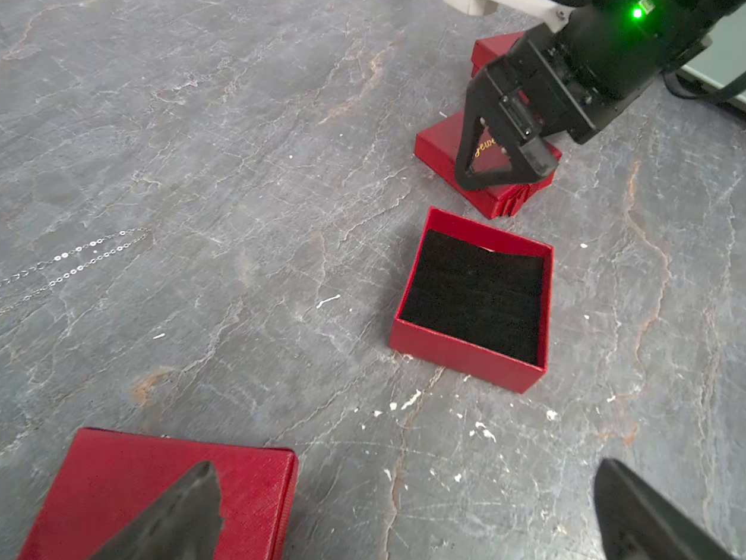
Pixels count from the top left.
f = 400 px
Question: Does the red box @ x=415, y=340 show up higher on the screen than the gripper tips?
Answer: yes

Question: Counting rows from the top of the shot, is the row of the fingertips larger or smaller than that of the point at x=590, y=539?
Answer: smaller

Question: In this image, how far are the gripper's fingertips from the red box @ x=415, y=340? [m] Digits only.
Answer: 0.125

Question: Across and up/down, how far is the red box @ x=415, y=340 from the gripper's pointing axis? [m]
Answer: right by 0.006 / down by 0.054

